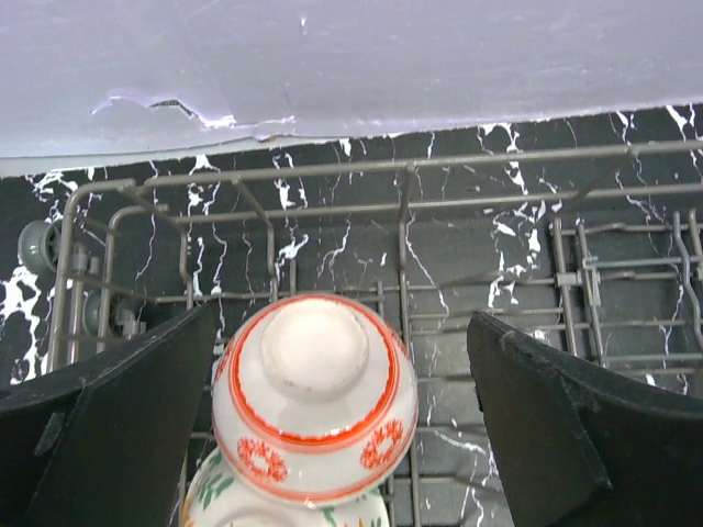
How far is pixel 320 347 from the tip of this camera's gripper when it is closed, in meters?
0.05

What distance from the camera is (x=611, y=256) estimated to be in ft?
0.90

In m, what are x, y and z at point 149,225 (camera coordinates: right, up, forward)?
(-0.137, 0.029, 0.304)

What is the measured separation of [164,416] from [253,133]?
0.805 feet

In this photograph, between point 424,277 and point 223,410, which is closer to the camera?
point 223,410

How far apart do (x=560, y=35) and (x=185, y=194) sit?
0.26m

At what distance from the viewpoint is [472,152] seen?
297mm

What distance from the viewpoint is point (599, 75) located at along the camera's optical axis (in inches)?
10.48

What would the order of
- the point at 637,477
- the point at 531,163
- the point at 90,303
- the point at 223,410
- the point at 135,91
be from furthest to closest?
the point at 531,163 → the point at 135,91 → the point at 90,303 → the point at 223,410 → the point at 637,477

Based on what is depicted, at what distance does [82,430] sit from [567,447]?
0.09m

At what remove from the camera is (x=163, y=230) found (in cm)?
30.2

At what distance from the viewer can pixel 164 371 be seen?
0.359 ft

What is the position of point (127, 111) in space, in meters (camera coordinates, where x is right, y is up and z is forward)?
(-0.147, 0.105, 0.290)

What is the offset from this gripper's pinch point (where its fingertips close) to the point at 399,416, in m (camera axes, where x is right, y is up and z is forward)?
(0.028, -0.052, 0.052)

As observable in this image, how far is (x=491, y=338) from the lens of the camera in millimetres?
123

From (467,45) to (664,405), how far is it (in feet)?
0.75

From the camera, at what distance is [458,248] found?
0.931 feet

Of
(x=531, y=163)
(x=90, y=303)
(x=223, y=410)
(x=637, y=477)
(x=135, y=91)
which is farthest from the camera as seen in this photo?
(x=531, y=163)

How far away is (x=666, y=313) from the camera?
0.27m

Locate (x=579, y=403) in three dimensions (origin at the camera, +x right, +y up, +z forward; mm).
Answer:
(43, -25, 78)

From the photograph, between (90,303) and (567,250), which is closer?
(90,303)

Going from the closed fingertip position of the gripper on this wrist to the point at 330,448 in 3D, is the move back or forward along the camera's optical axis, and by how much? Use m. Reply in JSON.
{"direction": "forward", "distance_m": 0.037}

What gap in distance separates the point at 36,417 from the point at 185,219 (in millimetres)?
254

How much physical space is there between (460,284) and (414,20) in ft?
0.51

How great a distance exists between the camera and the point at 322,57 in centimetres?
24.9

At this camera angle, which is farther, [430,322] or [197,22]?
[430,322]

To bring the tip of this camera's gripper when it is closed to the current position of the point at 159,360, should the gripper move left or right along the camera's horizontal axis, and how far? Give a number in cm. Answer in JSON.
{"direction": "left", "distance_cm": 4.4}
